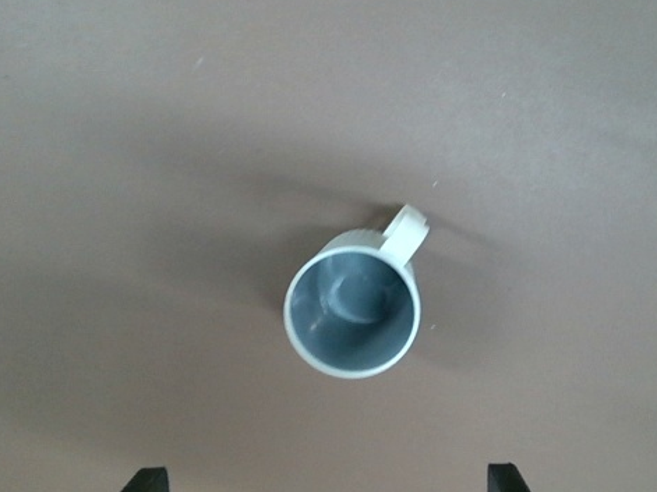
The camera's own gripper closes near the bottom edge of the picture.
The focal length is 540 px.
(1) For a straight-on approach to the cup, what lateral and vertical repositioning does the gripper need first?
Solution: That's 2 millimetres right and 10 millimetres up.
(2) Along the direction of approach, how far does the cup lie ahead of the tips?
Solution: 265 millimetres ahead.
